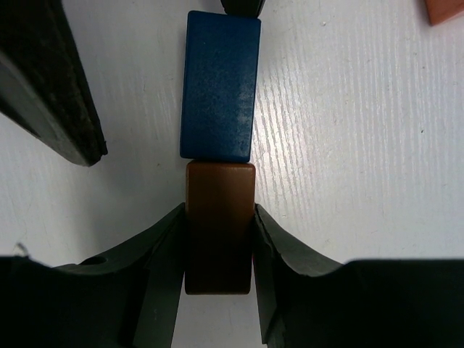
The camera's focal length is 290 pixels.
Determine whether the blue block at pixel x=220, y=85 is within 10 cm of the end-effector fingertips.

yes

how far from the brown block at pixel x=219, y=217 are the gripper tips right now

approx. 2.8 cm

